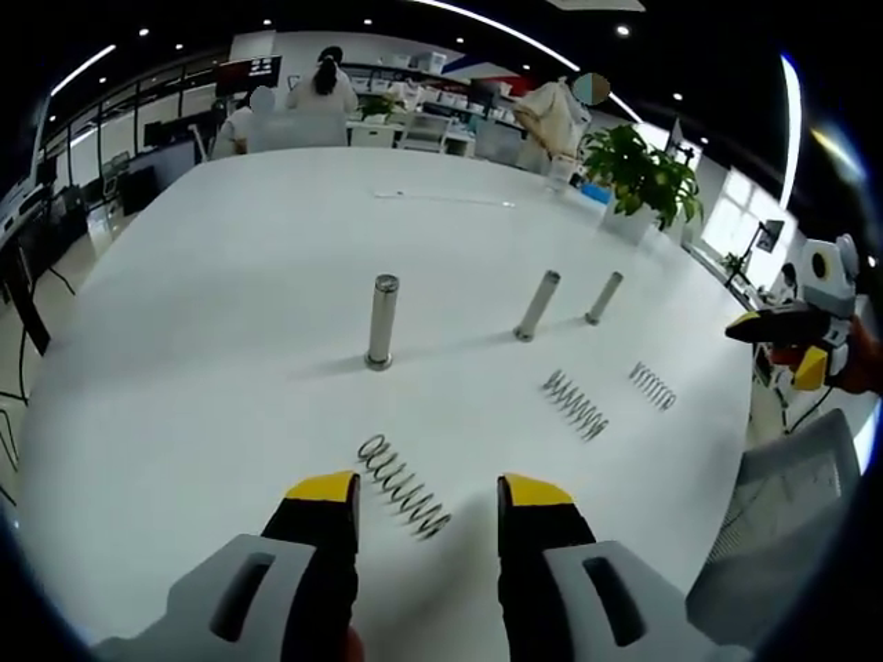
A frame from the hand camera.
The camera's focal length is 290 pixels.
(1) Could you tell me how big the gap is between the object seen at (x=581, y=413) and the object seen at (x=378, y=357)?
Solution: 104 millimetres
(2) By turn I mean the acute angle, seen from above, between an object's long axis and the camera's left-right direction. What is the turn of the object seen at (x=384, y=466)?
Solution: 48°
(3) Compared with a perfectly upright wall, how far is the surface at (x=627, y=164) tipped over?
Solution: 8°
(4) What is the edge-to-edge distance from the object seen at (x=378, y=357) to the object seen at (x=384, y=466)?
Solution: 44 millimetres
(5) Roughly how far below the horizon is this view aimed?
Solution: 40°
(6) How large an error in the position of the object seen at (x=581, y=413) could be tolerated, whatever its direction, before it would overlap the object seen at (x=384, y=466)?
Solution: 105 millimetres
